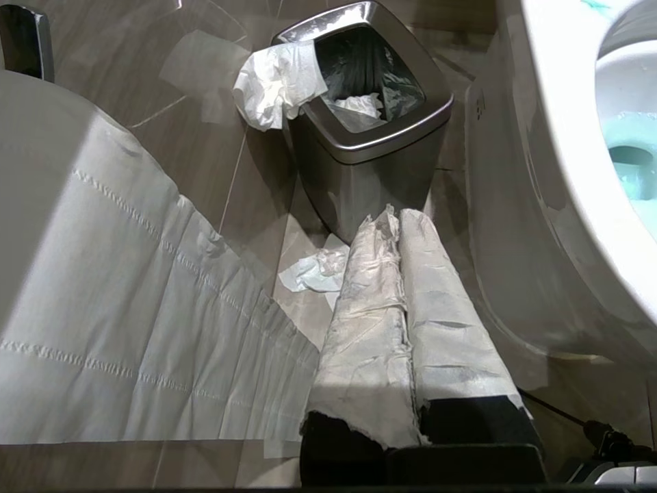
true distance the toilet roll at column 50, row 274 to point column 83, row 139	4.1 centimetres
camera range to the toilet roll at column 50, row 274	12.9 centimetres
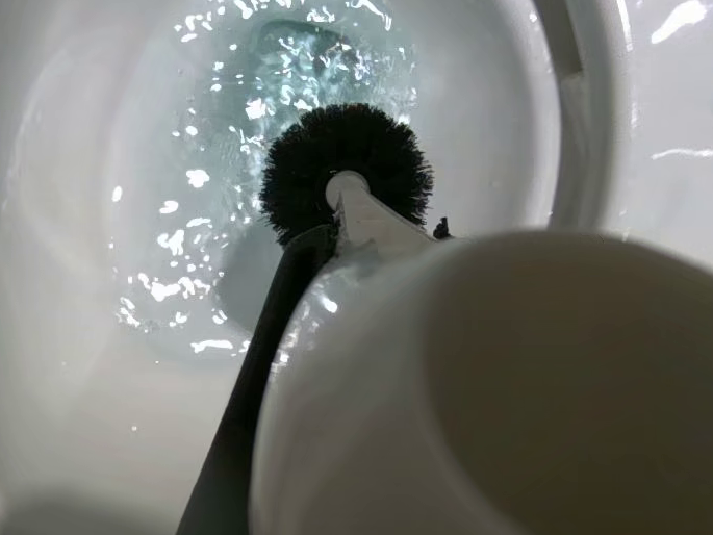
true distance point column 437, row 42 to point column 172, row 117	15.1 centimetres
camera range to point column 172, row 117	37.4 centimetres
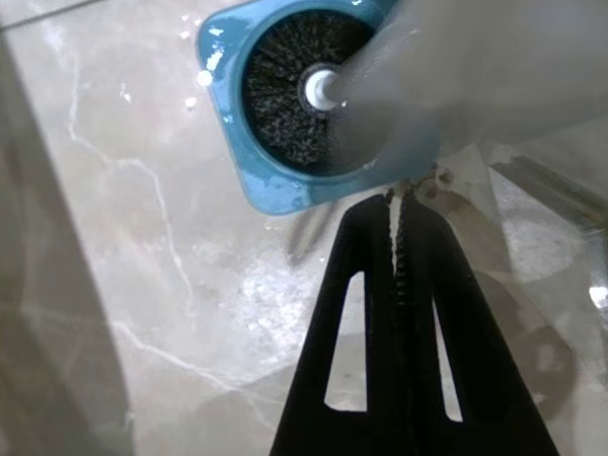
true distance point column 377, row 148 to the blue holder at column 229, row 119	7.1 centimetres
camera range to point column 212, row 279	50.9 centimetres
